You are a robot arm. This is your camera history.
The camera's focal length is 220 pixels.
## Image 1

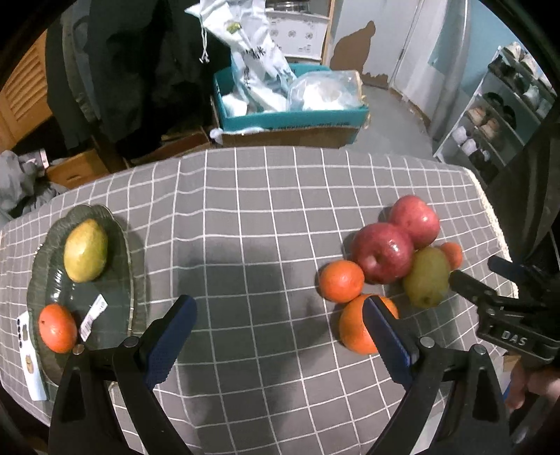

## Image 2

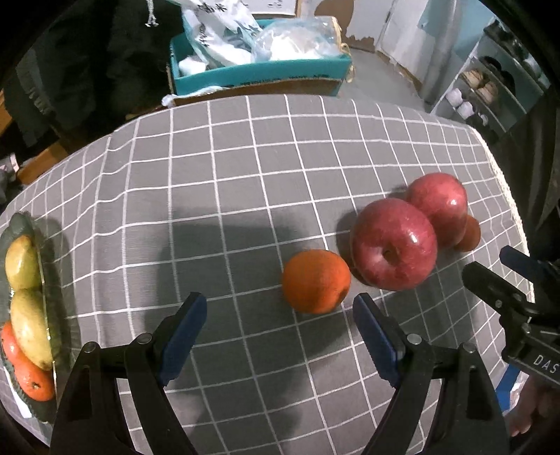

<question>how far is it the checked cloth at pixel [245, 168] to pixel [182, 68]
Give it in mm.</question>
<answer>358 millimetres.</answer>
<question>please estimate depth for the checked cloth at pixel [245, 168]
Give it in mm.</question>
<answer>184 millimetres.</answer>
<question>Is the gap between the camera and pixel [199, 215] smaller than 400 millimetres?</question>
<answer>Yes.</answer>
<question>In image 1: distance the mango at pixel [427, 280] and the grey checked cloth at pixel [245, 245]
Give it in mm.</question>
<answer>206 millimetres.</answer>
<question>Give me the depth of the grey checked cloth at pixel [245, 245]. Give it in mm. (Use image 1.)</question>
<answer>232 millimetres.</answer>
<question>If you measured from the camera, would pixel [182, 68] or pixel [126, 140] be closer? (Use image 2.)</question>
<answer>Pixel [126, 140].</answer>
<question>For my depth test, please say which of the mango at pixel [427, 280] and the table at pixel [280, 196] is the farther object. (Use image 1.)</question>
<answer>The table.</answer>
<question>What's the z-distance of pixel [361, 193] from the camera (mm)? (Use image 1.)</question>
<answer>290 millimetres.</answer>
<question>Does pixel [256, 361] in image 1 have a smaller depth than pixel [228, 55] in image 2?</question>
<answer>Yes.</answer>
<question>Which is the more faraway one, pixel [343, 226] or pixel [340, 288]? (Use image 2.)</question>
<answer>Pixel [343, 226].</answer>
